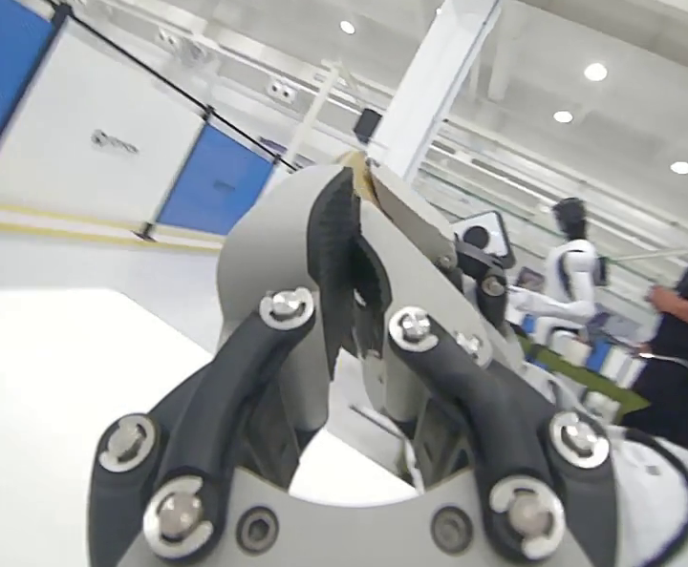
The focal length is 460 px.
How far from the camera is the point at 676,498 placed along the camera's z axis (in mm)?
375

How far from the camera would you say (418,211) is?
0.560 ft

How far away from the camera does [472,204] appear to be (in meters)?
6.71

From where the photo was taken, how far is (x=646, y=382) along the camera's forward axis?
165.4 cm
